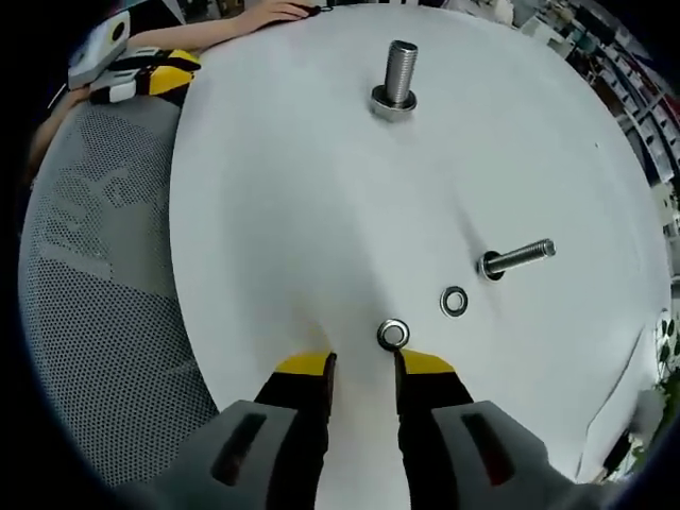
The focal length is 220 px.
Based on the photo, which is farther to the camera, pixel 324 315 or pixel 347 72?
pixel 347 72

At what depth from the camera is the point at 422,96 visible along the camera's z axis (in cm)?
16.7

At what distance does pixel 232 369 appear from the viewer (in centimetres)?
12.2

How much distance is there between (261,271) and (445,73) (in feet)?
0.907

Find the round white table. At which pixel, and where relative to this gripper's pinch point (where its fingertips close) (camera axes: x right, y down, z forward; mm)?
(319,213), offset (-32, -82, 15)

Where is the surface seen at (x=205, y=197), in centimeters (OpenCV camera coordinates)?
(-11.6, -4.5, 14.7)

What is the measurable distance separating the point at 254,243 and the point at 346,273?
0.211 ft

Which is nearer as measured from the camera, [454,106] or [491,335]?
[491,335]

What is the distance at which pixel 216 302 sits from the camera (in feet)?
0.430

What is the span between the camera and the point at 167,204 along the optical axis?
15.5 cm

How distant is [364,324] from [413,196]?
0.089m

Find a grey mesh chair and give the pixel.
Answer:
(101, 276)

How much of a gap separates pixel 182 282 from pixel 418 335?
171mm

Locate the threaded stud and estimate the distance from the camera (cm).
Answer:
(398, 77), 11.9 cm

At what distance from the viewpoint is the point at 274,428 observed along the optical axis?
5.2cm

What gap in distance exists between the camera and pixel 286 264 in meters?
0.136

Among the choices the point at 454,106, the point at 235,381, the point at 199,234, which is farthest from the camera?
the point at 454,106

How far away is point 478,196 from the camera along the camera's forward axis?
0.145 meters

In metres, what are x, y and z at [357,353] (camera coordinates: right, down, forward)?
(0.003, 0.059, 0.125)

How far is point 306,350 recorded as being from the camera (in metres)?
0.125
